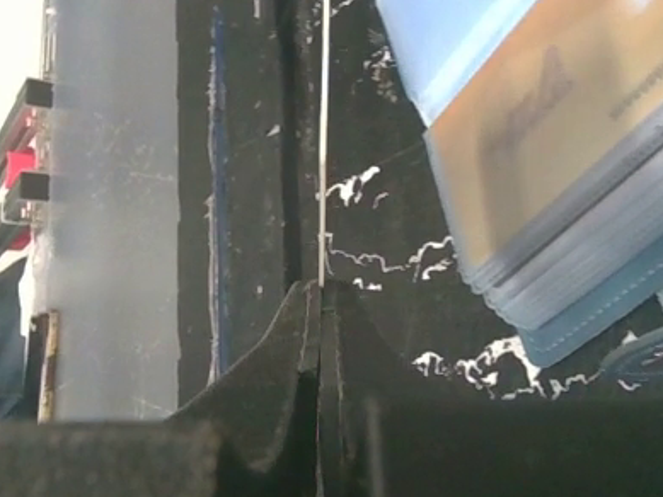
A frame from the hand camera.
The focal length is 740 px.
The distance from the camera to pixel (236,145) minus the distance to pixel (394,60) comes out to 138 millimeters.
The distance from the camera to pixel (605,366) is 181 millimeters.
Relative to the camera, pixel (116,182) sits at a depth of 573 millimeters.
The distance of pixel (210,67) from pixel (360,38) is about 158 millimeters.
Of pixel (210,67) and pixel (360,38), nearest the camera position is pixel (360,38).
In the real scene, pixel (443,336) and pixel (394,60) are separated by 96 millimeters, point to point.
Measured from the camera, pixel (443,336) is 241 millimeters away.
